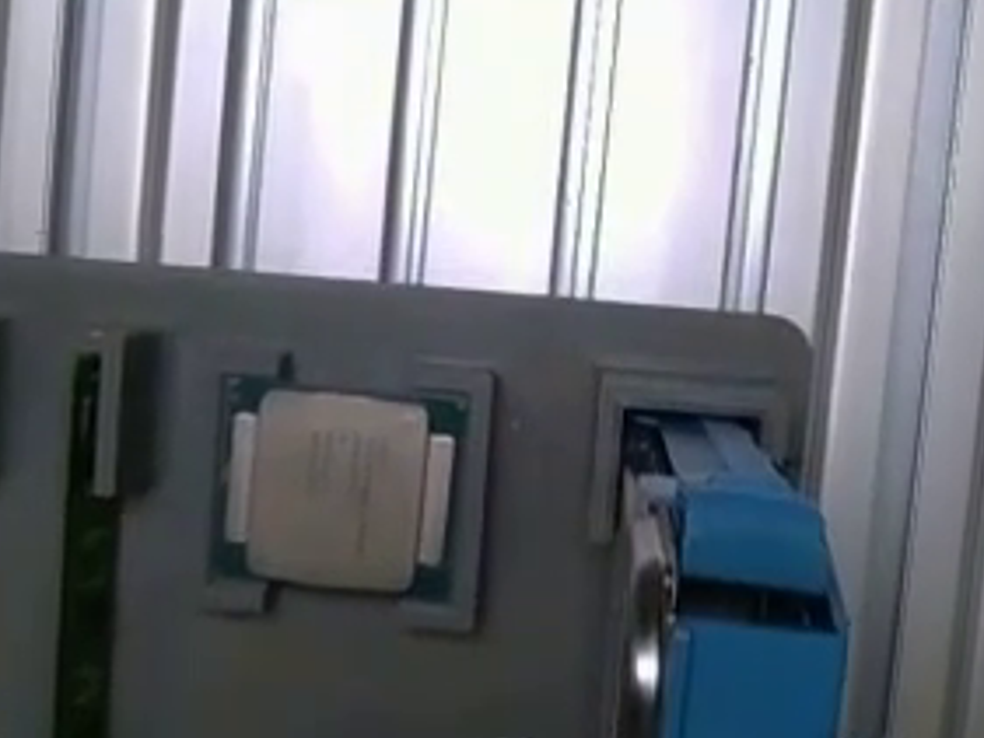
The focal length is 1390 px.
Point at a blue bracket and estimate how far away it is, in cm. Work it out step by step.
Location: (758, 645)
Endpoints: (672, 635), (843, 633)
Apparent span = √((843 - 672)² + (635 - 633)²) = 171 px
Real span ≈ 2.0 cm
Depth = focal length · real span / apparent span = 1390 · 2.0 / 171 = 16.3 cm
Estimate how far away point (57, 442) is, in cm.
30.6
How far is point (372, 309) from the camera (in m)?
0.306
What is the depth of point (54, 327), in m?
0.307
